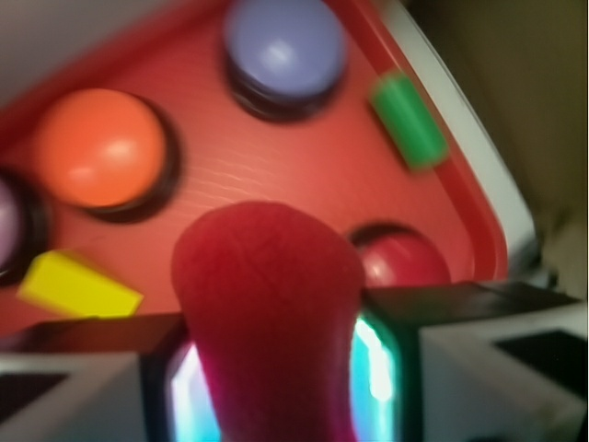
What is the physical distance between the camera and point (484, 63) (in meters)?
0.214

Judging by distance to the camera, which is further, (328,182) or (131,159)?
(328,182)

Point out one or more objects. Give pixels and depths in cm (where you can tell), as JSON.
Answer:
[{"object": "yellow wedge block", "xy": [78, 288], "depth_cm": 19.3}, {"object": "ball", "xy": [268, 314]}, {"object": "large glossy red dome button", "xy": [402, 259], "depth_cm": 19.2}, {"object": "green cylinder block", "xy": [409, 121], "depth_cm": 20.6}, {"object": "orange dome button", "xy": [102, 148], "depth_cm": 17.2}, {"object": "blue-purple dome button", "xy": [286, 47], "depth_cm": 18.7}]

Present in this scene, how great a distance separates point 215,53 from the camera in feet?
0.709

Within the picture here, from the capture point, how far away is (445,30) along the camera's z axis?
22.4 centimetres

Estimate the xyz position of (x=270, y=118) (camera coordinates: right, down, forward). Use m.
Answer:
(-0.007, -0.077, 0.218)

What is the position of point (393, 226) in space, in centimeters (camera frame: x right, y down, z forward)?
(7.8, 0.1, 20.8)

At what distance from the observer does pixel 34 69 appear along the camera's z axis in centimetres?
20.1

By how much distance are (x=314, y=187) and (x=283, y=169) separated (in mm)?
25

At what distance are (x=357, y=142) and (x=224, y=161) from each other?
0.100 metres

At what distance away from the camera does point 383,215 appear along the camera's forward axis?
226 millimetres

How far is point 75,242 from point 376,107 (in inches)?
9.06

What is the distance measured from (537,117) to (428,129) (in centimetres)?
8.5

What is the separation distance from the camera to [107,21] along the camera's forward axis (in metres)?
0.209

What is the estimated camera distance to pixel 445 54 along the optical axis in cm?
23.6

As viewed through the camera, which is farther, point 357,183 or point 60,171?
point 357,183

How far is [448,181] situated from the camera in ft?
0.750

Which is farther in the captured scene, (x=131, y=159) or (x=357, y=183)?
(x=357, y=183)
